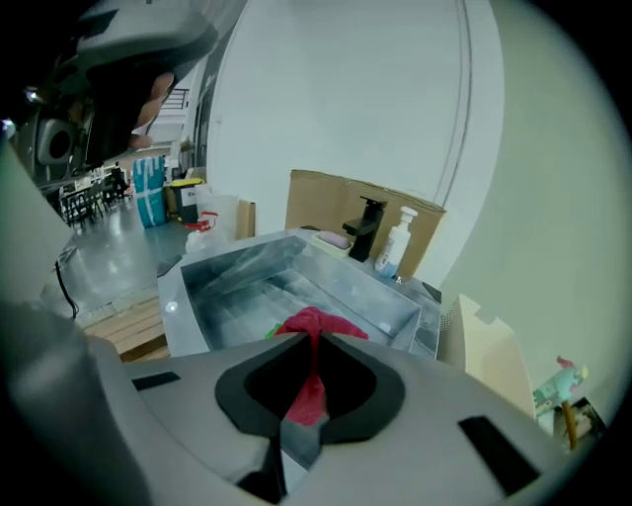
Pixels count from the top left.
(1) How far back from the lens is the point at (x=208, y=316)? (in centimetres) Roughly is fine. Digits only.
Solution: 30
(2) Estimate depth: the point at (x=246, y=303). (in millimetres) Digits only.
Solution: 361
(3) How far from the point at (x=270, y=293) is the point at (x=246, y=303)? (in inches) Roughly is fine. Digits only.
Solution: 3
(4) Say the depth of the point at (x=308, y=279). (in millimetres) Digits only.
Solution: 506
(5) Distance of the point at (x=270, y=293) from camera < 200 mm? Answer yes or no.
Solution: No.
